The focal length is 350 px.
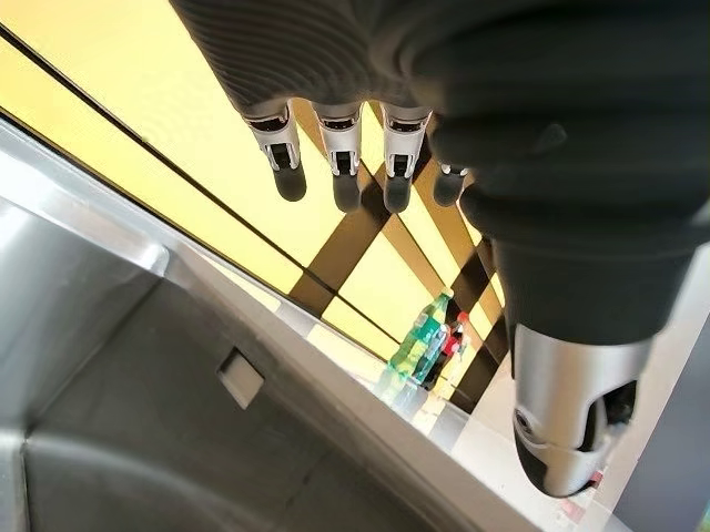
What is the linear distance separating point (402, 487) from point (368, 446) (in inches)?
1.07

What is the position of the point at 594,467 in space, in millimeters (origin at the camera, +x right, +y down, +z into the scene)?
(63, 49, 95)

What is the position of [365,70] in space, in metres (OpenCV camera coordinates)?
(0.001, -0.043, 0.070)

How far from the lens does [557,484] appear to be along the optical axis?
4.17 inches

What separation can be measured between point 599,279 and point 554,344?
1.9cm

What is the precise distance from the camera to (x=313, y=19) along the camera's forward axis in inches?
2.43

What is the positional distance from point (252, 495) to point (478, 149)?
0.26 meters

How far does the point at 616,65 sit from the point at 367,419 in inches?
7.34

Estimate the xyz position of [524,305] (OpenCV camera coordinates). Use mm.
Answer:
(35, 4, 76)

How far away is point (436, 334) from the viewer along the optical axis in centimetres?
103.7

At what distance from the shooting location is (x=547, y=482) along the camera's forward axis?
11.1 cm

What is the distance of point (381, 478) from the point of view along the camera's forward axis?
0.598 feet

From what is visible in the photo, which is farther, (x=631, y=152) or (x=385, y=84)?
(x=385, y=84)

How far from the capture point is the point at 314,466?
0.694 ft

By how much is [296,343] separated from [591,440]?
197 millimetres

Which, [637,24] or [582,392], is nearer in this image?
[637,24]

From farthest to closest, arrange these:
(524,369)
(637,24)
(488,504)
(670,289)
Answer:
(488,504) > (524,369) > (670,289) > (637,24)

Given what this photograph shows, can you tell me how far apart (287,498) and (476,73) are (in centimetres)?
24.1

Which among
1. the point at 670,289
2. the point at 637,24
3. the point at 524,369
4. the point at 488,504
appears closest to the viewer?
the point at 637,24

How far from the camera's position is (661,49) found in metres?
0.04

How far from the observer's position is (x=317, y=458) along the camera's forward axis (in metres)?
0.21

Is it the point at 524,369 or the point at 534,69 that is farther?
the point at 524,369

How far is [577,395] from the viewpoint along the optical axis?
80mm
